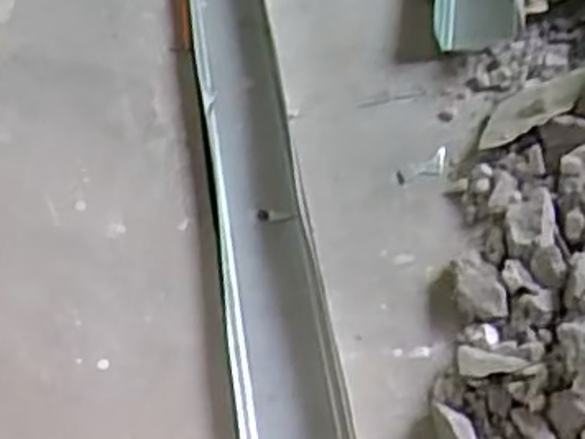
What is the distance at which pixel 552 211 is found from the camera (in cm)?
72.0

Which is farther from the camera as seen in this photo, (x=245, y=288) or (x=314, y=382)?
(x=245, y=288)

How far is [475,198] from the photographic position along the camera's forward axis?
75.9 centimetres

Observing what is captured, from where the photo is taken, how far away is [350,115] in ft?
2.722

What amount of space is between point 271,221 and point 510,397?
0.814 feet

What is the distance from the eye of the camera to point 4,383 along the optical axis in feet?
2.176

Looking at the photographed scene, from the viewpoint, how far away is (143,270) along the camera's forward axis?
72.4 cm

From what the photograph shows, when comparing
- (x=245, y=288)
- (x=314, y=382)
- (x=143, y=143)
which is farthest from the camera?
(x=143, y=143)

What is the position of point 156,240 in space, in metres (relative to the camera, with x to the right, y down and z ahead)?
(-0.110, 0.017, 0.743)

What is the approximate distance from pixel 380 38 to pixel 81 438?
47.9cm

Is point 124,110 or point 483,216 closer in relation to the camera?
point 483,216

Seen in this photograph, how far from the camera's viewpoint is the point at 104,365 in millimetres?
674

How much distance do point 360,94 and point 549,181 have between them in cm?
19.7

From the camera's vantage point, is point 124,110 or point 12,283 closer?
point 12,283

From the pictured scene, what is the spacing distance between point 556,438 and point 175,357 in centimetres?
26.8

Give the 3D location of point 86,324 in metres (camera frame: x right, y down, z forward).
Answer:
(-0.157, 0.080, 0.693)

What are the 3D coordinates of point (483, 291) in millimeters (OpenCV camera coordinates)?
(139, 53, 685)

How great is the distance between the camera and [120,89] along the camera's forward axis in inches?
34.61

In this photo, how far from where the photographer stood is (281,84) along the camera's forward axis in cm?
86.1

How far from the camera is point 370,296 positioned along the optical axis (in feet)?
2.327

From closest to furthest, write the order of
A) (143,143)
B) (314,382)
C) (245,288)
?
(314,382), (245,288), (143,143)

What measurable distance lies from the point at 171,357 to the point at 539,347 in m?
0.261

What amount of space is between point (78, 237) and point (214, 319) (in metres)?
0.145
